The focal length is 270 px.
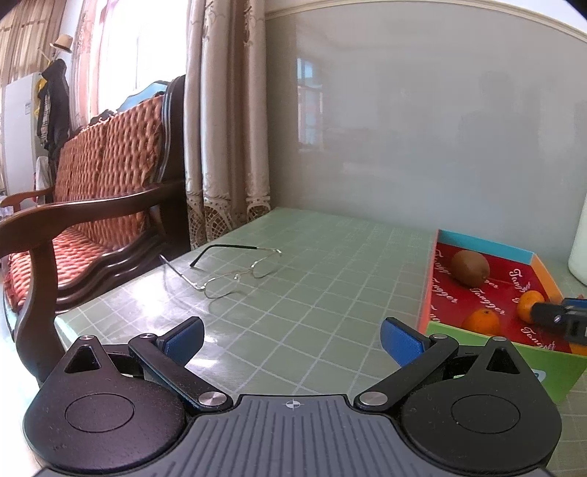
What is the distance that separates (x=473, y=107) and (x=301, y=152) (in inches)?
15.98

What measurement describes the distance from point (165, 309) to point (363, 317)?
21.0 centimetres

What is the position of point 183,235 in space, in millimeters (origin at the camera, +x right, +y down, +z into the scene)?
(-297, -50, 705)

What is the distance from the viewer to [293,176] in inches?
25.90

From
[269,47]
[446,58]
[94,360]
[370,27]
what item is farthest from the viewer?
[269,47]

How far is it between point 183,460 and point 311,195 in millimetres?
642

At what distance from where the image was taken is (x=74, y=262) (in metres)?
0.65

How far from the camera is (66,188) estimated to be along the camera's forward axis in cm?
113.5

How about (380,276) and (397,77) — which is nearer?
(380,276)

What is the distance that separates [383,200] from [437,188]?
12.3 centimetres

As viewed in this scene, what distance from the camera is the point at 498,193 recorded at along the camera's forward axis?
42.9 cm

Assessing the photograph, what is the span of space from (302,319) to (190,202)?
47.5 cm

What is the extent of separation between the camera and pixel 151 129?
0.66 m

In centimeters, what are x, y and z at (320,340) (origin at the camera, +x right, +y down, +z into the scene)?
(2.4, 7.8, 23.9)

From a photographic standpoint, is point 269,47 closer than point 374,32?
No

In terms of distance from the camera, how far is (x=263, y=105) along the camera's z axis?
1.866 ft

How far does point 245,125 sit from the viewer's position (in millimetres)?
589

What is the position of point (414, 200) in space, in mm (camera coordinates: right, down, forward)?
(254, -111, 531)

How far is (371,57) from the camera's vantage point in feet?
1.51

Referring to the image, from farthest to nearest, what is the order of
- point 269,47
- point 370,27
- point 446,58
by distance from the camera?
point 269,47 → point 370,27 → point 446,58

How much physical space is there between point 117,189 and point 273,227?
24.79 inches

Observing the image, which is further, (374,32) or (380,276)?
(374,32)

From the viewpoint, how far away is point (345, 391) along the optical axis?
0.611 ft
